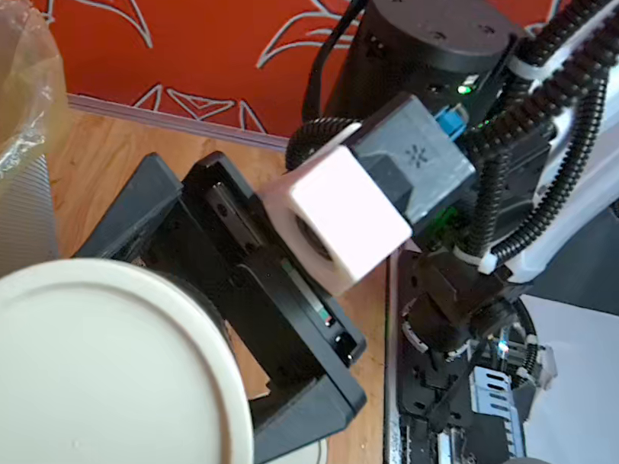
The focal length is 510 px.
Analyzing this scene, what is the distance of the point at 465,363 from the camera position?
61.5 cm

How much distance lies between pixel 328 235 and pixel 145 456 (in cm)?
7.2

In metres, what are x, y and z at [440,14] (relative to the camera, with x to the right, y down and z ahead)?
(0.050, -0.085, 0.242)

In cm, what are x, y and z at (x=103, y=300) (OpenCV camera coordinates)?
(-4.6, 1.5, 10.8)

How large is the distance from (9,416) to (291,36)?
70.0cm

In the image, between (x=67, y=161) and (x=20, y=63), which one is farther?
(x=67, y=161)

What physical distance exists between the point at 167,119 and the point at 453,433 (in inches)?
22.74

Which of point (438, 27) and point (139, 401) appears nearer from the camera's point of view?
point (139, 401)

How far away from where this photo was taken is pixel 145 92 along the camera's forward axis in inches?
31.78

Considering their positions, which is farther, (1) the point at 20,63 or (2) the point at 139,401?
(1) the point at 20,63

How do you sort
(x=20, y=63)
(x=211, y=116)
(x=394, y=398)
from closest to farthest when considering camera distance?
(x=20, y=63), (x=394, y=398), (x=211, y=116)

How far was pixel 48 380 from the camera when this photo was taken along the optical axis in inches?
4.11

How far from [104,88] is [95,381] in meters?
0.800

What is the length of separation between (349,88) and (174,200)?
100 mm

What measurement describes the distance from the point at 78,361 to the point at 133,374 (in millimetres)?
13

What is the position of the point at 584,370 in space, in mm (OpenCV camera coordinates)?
(280, 142, 657)

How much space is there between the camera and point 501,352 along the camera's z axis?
640 mm

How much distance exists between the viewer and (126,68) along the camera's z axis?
0.777m

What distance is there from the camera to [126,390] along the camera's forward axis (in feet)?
0.362

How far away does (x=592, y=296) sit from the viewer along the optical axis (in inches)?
28.74

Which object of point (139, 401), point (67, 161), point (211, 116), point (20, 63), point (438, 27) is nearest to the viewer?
point (139, 401)

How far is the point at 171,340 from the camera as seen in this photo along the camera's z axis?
0.374 ft

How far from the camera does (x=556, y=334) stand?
0.680 metres
